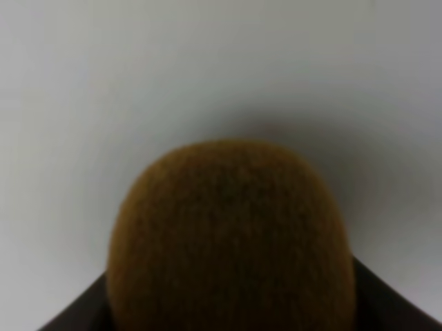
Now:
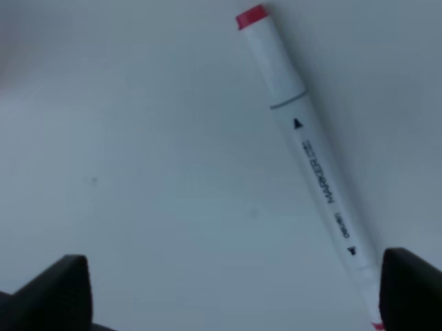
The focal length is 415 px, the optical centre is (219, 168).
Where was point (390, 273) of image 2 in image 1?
on the gripper
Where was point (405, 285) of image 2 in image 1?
on the gripper
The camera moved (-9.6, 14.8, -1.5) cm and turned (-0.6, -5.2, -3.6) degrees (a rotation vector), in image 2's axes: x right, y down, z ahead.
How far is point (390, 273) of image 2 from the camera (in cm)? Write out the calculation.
Match in image 1: it moves with the camera, so can't triangulate
Depth: about 11.4 cm
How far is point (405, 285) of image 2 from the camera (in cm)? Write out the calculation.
Match in image 1: it moves with the camera, so can't triangulate
Depth: about 10.5 cm
